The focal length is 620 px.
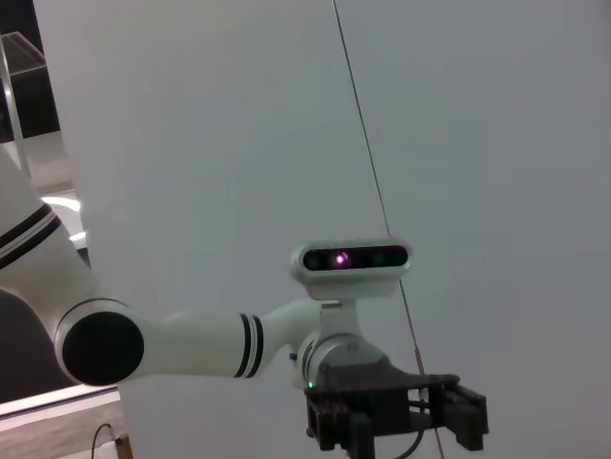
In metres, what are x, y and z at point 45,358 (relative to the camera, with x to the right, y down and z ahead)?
(-1.174, 0.585, 2.870)

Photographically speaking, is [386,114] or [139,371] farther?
[386,114]

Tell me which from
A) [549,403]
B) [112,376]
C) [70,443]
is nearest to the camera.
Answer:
[112,376]

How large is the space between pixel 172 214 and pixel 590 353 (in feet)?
1.815

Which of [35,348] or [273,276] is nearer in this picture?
[273,276]

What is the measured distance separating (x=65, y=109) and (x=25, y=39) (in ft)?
8.155

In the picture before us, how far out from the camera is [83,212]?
0.808 metres

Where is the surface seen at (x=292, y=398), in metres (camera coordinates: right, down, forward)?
(-0.016, 0.213, 0.782)

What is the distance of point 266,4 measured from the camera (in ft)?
2.688

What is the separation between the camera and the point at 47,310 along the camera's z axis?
0.464 metres

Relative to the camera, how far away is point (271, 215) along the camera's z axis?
79.9cm

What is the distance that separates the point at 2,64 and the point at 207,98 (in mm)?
2590

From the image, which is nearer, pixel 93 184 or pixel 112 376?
pixel 112 376

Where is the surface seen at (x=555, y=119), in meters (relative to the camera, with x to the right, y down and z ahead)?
(0.318, -0.139, 0.791)

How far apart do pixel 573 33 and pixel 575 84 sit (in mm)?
67

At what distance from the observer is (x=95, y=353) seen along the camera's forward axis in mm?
460

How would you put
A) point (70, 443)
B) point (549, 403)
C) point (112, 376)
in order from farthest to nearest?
point (70, 443), point (549, 403), point (112, 376)

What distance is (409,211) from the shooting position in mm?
792

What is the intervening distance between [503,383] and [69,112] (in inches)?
25.56

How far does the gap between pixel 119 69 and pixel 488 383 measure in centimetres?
61.6

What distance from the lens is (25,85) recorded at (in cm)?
320.8

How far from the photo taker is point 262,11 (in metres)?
0.819

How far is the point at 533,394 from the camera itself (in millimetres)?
770
